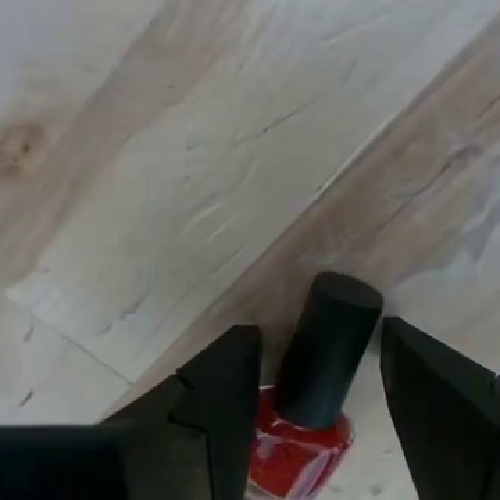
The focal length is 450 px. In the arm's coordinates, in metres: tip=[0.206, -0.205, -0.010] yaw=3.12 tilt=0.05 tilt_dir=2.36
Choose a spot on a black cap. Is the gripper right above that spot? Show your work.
Black cap: pixel (327, 346)
Spot straight below the gripper: (316, 332)
Offset right in the image: about 0.001 m
Offset up in the image: about 0.003 m
Image right, in the arm's axes = (cos(yaw), sin(yaw)) = (cos(3.12), sin(3.12)) = (-1.000, 0.022)
Image up, in the arm's axes = (-sin(yaw), cos(yaw)) = (-0.022, -1.000)
Move = offset right * image right + offset up * image up = 0.001 * (-1.000, 0.022) + 0.003 * (-0.022, -1.000) = (-0.001, -0.003) m
Goal = tip + move = (0.206, -0.205) + (-0.001, -0.003) = (0.205, -0.208) m
Length of the move = sqrt((-0.001)^2 + (-0.003)^2) = 0.003 m
Lined up (within 0.02 m)? 0.003 < 0.02, so yes
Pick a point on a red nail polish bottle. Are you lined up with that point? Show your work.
Red nail polish bottle: pixel (296, 443)
Spot straight below the gripper: (316, 332)
Offset right in the image: about -0.006 m
Offset up in the image: about -0.020 m
Image right, in the arm's axes = (cos(yaw), sin(yaw)) = (cos(3.12), sin(3.12)) = (-1.000, 0.022)
Image up, in the arm's axes = (-sin(yaw), cos(yaw)) = (-0.022, -1.000)
Move = offset right * image right + offset up * image up = -0.006 * (-1.000, 0.022) + (-0.020) * (-0.022, -1.000) = (0.006, 0.020) m
Goal = tip + move = (0.206, -0.205) + (0.006, 0.020) = (0.212, -0.185) m
Length of the move = sqrt(0.006^2 + 0.020^2) = 0.021 m
Lined up (within 0.02 m)? 0.021 >= 0.02, so no
